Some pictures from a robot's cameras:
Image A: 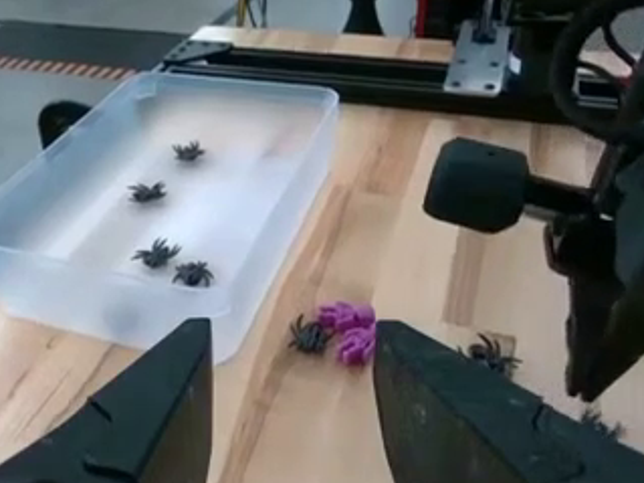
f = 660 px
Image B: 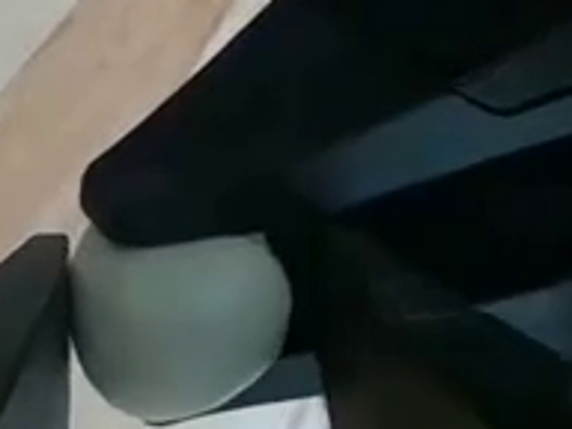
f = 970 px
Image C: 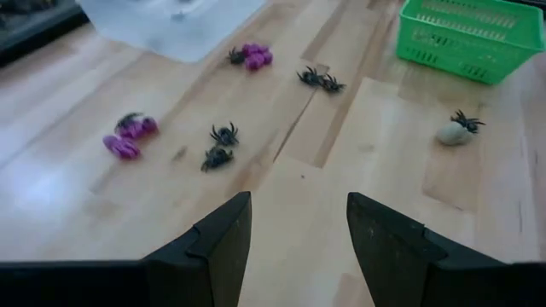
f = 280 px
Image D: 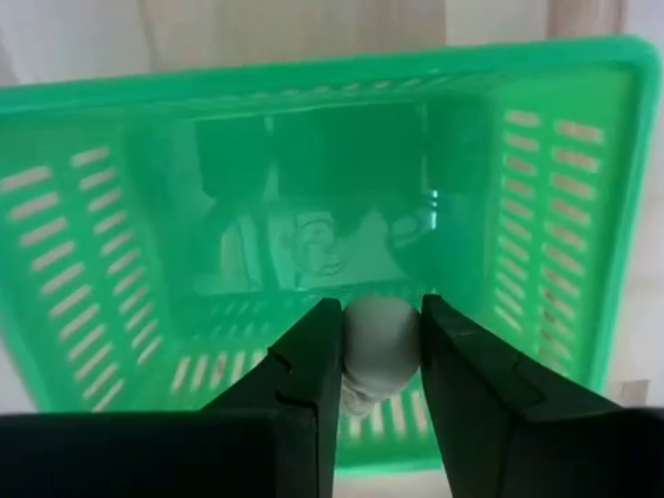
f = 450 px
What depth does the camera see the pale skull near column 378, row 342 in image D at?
Approx. 3.8 inches
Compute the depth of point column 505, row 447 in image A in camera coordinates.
Approx. 2.7 inches
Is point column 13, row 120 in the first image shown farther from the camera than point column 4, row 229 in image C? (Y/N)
Y
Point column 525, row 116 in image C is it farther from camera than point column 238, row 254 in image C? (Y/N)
Y
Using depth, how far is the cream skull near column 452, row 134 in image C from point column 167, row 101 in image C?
Approx. 11.7 inches
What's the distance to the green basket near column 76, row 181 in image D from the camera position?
Approx. 5.0 inches
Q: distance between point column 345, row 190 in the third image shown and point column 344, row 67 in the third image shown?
Approx. 7.2 inches
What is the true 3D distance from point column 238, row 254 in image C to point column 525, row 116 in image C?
Approx. 14.5 inches
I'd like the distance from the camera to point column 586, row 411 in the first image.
Approx. 14.2 inches
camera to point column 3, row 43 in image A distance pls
Approx. 122.0 inches
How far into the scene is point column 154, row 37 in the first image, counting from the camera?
Approx. 121.5 inches
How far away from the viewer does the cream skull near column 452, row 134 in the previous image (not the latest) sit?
Approx. 10.4 inches
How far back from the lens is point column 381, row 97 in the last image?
Approx. 5.5 inches
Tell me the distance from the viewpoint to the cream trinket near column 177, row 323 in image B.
Approx. 3.9 inches
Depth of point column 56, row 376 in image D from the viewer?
Approx. 4.8 inches
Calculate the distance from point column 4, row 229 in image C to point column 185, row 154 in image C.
Approx. 5.7 inches
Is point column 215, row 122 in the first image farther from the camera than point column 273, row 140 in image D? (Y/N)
Y
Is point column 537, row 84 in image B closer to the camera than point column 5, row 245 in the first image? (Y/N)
Y
